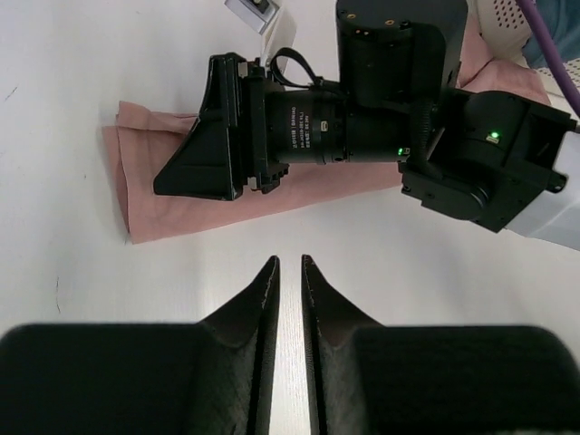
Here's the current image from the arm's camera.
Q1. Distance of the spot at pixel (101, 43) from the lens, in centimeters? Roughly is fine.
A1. 34 cm

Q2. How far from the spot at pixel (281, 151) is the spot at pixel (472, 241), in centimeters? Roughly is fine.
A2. 34 cm

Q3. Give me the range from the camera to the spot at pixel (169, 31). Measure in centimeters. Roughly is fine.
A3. 37 cm

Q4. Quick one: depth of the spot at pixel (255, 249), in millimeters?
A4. 356 mm

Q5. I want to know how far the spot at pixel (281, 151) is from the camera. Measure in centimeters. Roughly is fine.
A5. 25 cm

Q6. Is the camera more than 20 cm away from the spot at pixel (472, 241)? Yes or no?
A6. yes

